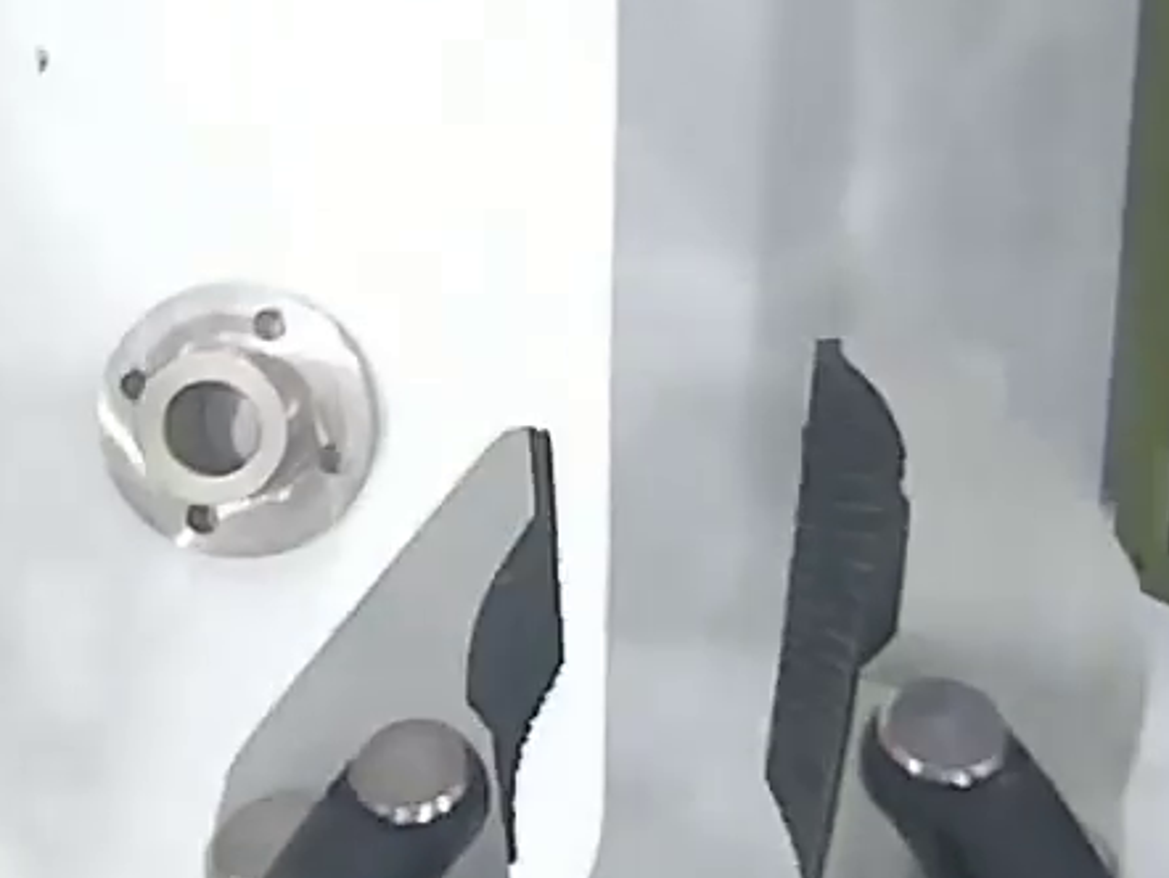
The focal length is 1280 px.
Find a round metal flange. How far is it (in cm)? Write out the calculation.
Pixel: (239, 403)
Edges: (239, 284), (239, 554)
Span in pixels = 554 − 284 = 270 px
Actual span ≈ 5.6 cm
Distance = focal length × actual span ÷ span in pixels = 1280 × 5.6 ÷ 270 = 26.5 cm
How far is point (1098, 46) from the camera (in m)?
0.879
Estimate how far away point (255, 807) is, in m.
0.085
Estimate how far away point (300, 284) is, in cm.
26.2
